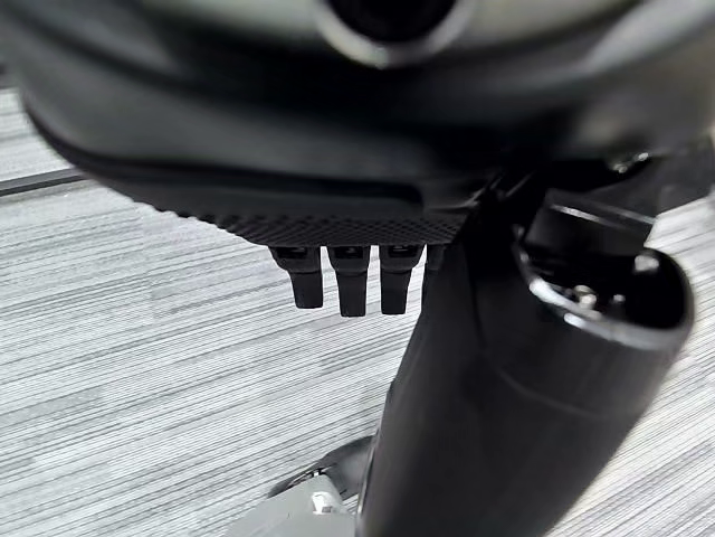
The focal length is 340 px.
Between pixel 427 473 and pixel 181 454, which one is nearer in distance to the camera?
pixel 427 473

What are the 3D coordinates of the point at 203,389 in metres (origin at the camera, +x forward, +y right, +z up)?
(0.564, -0.283, -0.180)

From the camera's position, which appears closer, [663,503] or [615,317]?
[615,317]

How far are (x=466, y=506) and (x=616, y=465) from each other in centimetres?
79.4

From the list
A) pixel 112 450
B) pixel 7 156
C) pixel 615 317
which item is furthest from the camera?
pixel 7 156

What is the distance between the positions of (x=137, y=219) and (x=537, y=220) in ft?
2.531

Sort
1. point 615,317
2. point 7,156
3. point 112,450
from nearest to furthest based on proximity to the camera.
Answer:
point 615,317 → point 112,450 → point 7,156

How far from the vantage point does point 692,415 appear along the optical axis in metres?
0.695

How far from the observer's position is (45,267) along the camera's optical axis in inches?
23.61

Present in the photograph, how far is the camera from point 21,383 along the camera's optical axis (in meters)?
0.544

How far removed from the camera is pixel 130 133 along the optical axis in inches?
1.94

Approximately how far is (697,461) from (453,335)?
3.101ft

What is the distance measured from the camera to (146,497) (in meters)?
0.515

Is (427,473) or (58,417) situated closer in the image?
(427,473)

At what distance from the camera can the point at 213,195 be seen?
0.060 metres

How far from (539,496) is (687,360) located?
94.3cm

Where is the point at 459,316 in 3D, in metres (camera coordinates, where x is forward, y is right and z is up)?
(0.059, 0.015, -0.006)

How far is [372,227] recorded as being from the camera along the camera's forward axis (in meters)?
0.076

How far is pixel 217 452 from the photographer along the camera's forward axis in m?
0.541

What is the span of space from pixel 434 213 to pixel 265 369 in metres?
0.579

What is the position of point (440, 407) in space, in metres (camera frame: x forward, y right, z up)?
(0.063, 0.012, -0.023)

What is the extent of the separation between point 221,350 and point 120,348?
166mm

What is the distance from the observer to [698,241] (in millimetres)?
807
